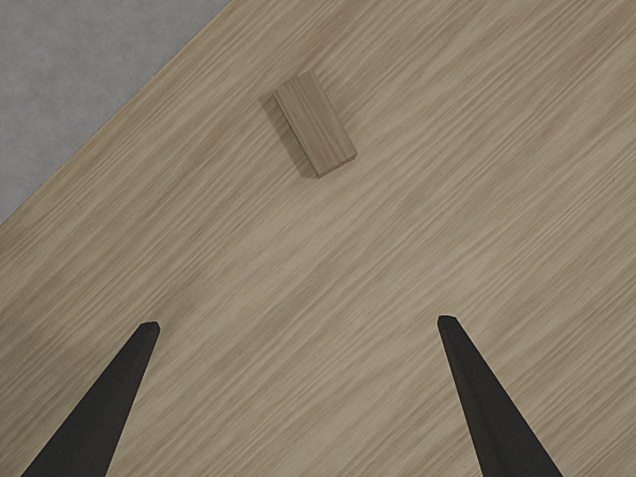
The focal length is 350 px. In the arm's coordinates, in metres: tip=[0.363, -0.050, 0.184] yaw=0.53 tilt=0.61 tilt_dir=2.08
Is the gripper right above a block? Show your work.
Block: pixel (314, 124)
Where the gripper would land if lowered straight down: (311, 260)
Gap right in the picture ≈ 0.007 m
Gap up in the picture ≈ 0.133 m
Picture right, in the arm's axes = (cos(yaw), sin(yaw)) = (cos(0.53), sin(0.53)) = (0.863, 0.506)
Picture up, in the arm's axes = (-sin(yaw), cos(yaw)) = (-0.506, 0.863)
Move = gap right × picture right + gap up × picture up = 0.007 × (0.863, 0.506) + 0.133 × (-0.506, 0.863) = (-0.061, 0.118) m
Target = tip + move = (0.363, -0.050) + (-0.061, 0.118) = (0.302, 0.068) m
Length of the move = √((-0.061)² + 0.118²) = 0.133 m
Lined up (within 0.02 m)? 0.133 ≥ 0.02, so no
